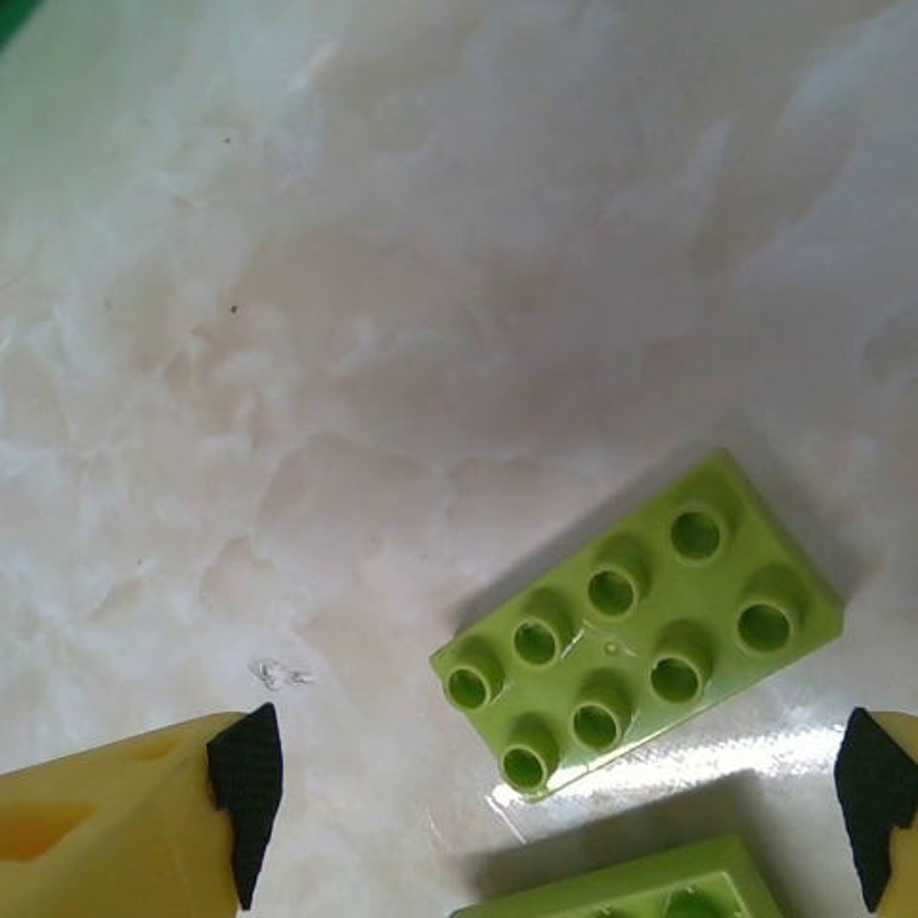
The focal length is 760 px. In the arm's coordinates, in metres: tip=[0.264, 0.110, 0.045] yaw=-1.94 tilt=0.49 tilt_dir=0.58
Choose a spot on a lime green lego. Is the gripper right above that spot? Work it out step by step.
Lime green lego: pixel (637, 628)
Where the gripper would land: (626, 661)
Error right in the picture ≈ 0.002 m
Error up in the picture ≈ 0.005 m
Picture right, in the arm's axes = (cos(yaw), sin(yaw)) = (cos(-1.94), sin(-1.94)) = (-0.361, -0.933)
Picture up, in the arm's axes = (-sin(yaw), cos(yaw)) = (0.933, -0.361)
Move = error right × picture right + error up × picture up = 0.002 × (-0.361, -0.933) + 0.005 × (0.933, -0.361) = (0.004, -0.004) m
Target = tip + move = (0.264, 0.110) + (0.004, -0.004) = (0.268, 0.106) m
Distance to move = √(0.004² + (-0.004)²) = 0.006 m
Lined up (within 0.02 m)? 0.006 < 0.02, so yes
